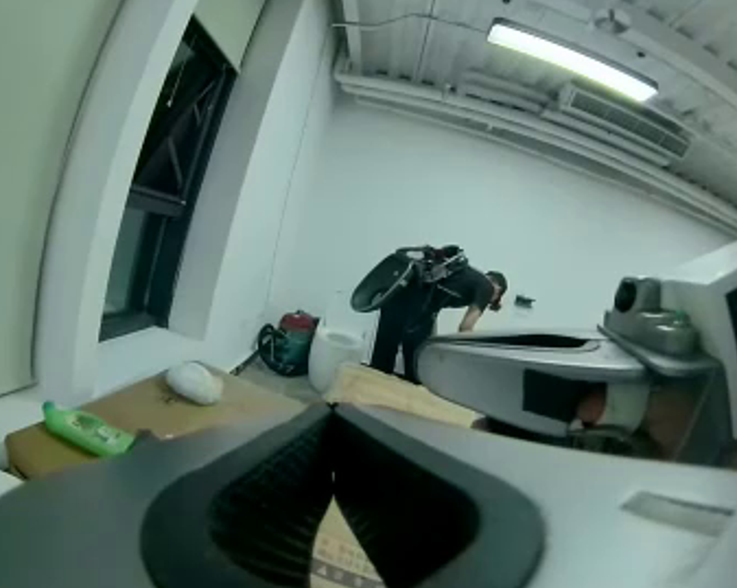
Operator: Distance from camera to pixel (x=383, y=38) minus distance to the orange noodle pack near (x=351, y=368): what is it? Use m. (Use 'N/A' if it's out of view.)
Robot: N/A
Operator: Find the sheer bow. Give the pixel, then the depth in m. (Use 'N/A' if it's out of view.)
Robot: N/A
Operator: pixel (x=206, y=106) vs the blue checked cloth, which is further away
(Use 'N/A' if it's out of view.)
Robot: N/A
Operator: How far would I have to move to get from pixel (x=366, y=259) to the bottle near (x=88, y=433) in a straight line? Use m. (Use 'N/A' if it's out of view.)
Robot: 2.63
